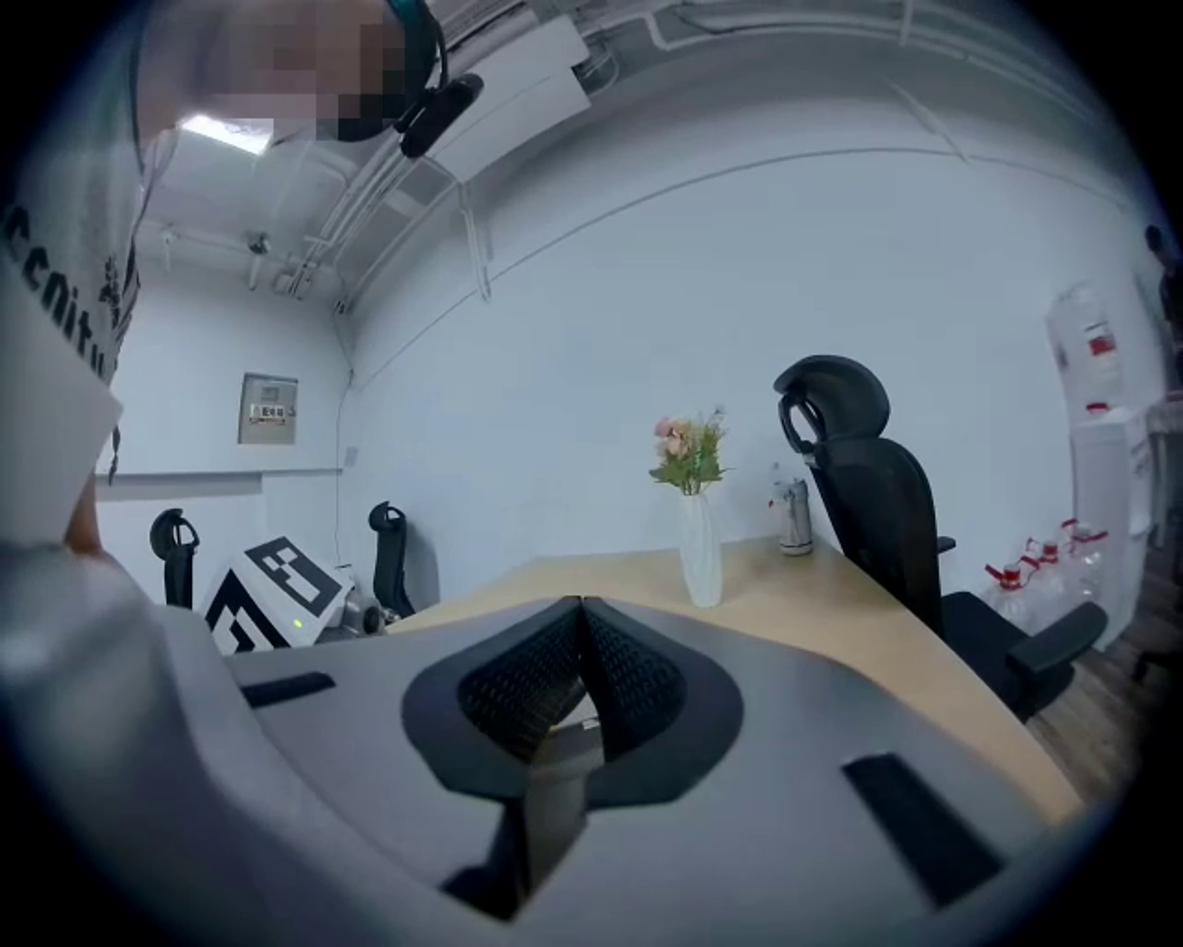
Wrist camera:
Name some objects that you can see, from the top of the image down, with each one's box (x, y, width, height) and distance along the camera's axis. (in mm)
1. pink flower bouquet: [649, 407, 76, 89]; 466 mm
2. white vase: [678, 494, 45, 115]; 457 mm
3. black office chair: [368, 501, 48, 117]; 1366 mm

